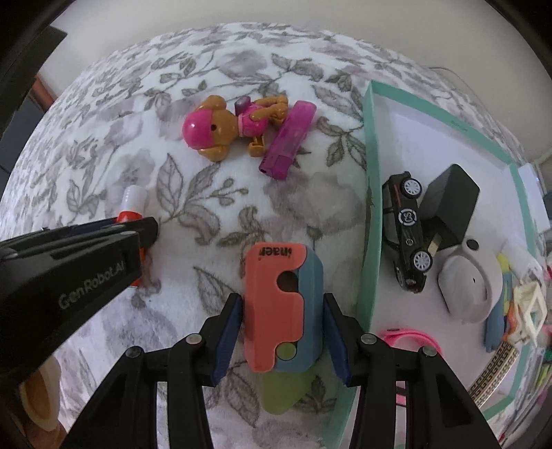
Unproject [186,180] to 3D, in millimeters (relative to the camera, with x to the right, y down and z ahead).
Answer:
(-70, -47, 143)

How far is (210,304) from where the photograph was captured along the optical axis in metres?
0.123

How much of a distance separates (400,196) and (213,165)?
0.130 meters

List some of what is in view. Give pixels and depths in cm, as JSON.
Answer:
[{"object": "black toy car", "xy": [407, 235], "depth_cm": 10.1}, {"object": "mint-edged tray", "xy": [371, 193], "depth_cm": 12.2}]

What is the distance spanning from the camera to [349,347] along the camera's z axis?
2.85 inches

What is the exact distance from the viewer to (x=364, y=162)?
0.484 ft

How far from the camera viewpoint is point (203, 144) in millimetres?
127

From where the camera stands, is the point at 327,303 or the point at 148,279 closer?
the point at 327,303

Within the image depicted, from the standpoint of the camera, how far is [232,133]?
0.430ft

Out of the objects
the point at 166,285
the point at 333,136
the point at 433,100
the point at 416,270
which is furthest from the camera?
the point at 433,100

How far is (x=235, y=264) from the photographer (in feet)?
0.422

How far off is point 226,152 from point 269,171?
0.123 ft

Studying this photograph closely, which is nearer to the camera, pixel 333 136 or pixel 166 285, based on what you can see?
pixel 166 285

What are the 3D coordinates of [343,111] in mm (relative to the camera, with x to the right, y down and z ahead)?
(58, -120, 160)

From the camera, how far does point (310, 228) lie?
13.4cm

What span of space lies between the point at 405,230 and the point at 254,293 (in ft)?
0.289

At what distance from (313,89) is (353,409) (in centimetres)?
27.1

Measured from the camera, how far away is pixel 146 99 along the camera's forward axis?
17.1 centimetres
